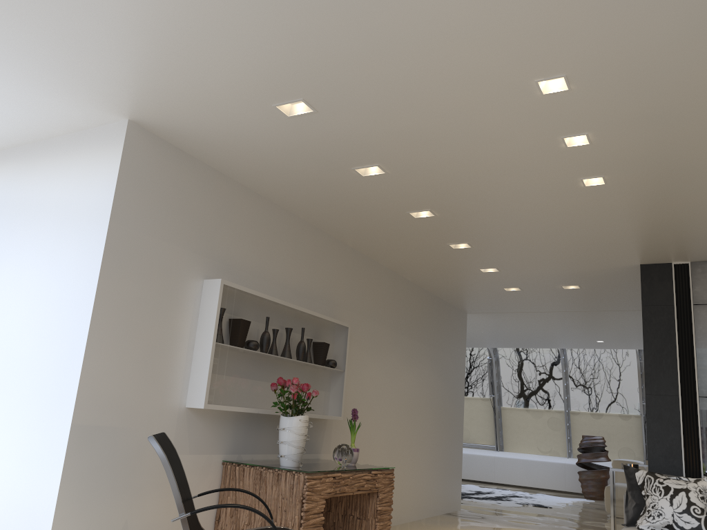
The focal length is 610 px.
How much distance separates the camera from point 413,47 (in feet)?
9.85

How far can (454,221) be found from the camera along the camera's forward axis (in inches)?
214

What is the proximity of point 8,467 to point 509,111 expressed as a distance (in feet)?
12.0

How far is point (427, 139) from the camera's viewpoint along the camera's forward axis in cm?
395

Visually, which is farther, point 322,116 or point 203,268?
point 203,268

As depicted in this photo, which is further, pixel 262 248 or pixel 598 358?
pixel 598 358

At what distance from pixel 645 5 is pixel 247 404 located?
11.8ft

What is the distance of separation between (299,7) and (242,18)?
0.30m

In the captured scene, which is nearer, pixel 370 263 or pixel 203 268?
pixel 203 268

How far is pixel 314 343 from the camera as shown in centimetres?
547

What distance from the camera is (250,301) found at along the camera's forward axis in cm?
471

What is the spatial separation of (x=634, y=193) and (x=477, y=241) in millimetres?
1715

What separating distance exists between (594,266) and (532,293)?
1506 millimetres

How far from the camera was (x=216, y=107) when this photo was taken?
3747 mm

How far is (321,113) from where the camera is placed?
3717 millimetres

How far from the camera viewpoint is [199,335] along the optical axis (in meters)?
4.40

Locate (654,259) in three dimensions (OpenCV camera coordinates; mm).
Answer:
(2993, -51, 6080)

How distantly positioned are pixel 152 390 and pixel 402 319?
3.98m

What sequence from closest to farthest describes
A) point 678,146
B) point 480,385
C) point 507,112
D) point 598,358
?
point 507,112
point 678,146
point 598,358
point 480,385

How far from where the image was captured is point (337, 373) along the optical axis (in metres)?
5.79

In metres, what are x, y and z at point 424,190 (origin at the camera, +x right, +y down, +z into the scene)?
(0.55, -0.58, 4.78)

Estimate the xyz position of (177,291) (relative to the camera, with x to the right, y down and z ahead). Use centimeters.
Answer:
(-124, 19, 429)

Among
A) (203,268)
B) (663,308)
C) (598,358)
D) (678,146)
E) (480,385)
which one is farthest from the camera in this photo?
(480,385)
